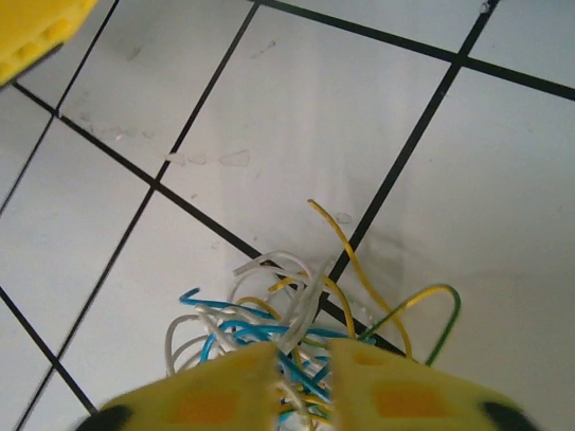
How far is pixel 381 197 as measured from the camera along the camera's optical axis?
0.150 m

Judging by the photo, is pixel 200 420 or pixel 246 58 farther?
pixel 246 58

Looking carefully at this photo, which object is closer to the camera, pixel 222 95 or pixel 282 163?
pixel 282 163

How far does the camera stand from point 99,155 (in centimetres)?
22.2

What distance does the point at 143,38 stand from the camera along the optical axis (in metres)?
0.225

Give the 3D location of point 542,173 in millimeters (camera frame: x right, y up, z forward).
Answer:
(80, 13, 128)

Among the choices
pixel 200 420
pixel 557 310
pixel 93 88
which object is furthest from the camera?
pixel 93 88

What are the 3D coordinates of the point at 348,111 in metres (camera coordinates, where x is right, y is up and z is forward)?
(0.024, 0.040, 0.162)

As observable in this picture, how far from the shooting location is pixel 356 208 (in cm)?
15.3

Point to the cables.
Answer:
[273,304]

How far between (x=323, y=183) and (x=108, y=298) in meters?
0.117

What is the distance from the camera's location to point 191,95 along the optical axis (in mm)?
201

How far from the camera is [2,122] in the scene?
0.270 metres

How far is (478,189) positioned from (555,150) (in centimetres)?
2.5

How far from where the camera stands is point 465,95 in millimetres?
143

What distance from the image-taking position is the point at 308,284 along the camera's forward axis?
153mm

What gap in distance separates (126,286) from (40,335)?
0.061 m

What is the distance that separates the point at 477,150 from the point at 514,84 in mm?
25
